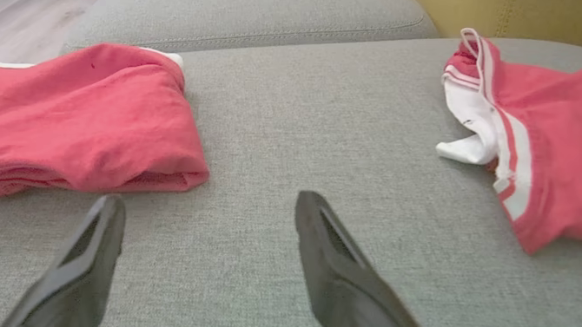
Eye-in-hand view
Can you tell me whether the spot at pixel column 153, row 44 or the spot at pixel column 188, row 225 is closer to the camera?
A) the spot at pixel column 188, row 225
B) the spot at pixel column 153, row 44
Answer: A) the spot at pixel column 188, row 225
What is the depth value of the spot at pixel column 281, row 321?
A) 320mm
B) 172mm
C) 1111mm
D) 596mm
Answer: B) 172mm
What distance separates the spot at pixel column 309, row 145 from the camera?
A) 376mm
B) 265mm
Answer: B) 265mm
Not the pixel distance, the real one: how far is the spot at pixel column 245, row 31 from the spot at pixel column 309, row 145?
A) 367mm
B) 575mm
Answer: A) 367mm
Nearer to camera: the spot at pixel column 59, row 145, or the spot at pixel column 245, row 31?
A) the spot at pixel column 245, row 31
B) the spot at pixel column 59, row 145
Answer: B) the spot at pixel column 59, row 145
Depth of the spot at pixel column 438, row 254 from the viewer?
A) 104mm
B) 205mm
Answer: B) 205mm
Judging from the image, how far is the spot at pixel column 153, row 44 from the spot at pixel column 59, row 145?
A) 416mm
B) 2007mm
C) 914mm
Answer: A) 416mm
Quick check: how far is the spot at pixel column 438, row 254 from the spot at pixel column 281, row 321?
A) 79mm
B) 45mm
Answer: A) 79mm
